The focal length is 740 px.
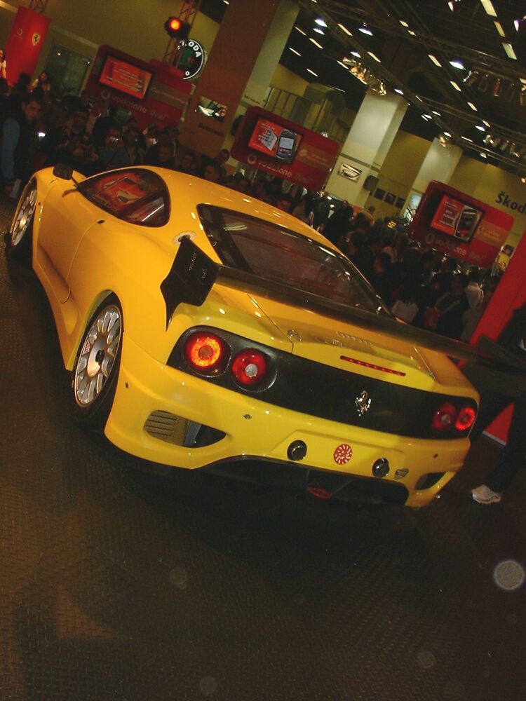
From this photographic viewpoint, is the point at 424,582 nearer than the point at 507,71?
Yes

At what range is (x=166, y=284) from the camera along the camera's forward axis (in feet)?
9.91

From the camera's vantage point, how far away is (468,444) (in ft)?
12.2

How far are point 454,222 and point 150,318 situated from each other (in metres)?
15.2

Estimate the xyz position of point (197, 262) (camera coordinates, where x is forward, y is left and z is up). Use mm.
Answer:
(2812, 250, 335)

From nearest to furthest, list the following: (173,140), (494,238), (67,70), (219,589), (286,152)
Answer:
(219,589) < (173,140) < (286,152) < (494,238) < (67,70)

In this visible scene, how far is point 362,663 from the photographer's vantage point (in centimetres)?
276

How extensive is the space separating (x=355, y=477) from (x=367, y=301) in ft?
3.99

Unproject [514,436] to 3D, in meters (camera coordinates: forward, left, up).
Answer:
(4.78, -1.63, -0.56)

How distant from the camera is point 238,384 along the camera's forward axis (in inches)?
118

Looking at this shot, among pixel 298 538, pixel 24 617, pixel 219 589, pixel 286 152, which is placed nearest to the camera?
pixel 24 617

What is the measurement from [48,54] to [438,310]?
19376 mm

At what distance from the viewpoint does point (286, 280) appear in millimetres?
3723

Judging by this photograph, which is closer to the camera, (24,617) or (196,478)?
(24,617)

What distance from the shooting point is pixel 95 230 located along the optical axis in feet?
13.3

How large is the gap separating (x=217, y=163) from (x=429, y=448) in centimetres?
901

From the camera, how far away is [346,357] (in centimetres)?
309

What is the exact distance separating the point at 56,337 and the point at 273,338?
2.20 metres

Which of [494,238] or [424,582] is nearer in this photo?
[424,582]

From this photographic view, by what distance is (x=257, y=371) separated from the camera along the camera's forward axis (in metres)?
2.97

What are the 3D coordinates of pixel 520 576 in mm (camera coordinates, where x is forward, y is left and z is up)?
(4129, -1440, -1264)

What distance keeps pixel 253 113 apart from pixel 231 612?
461 inches

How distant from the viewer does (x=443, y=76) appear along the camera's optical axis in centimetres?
2184
